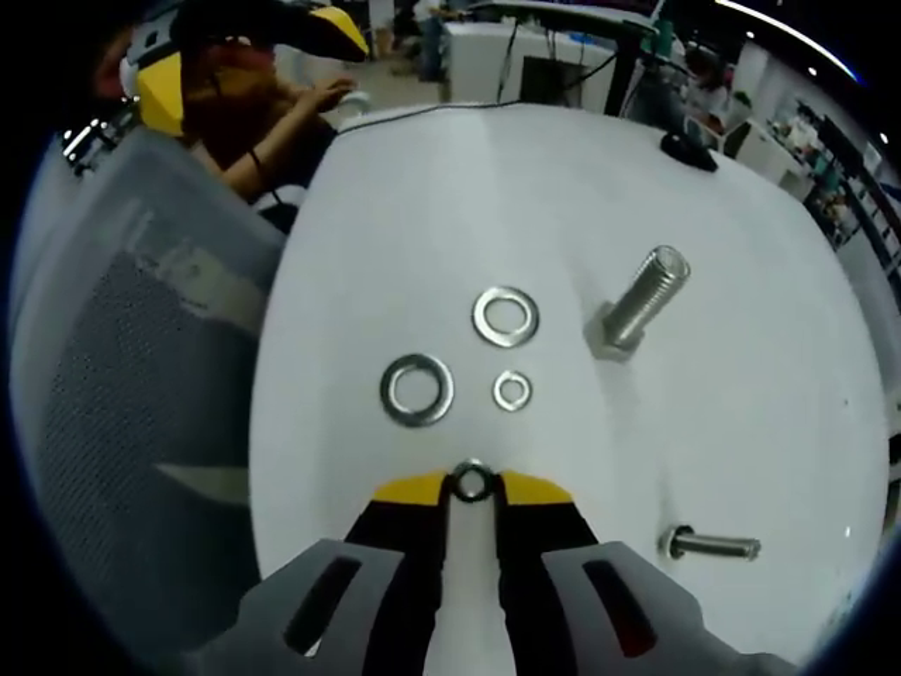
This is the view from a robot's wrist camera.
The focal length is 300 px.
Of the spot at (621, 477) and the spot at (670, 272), the spot at (670, 272) is higher.
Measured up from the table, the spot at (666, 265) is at 66 mm.
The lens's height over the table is 136 mm.
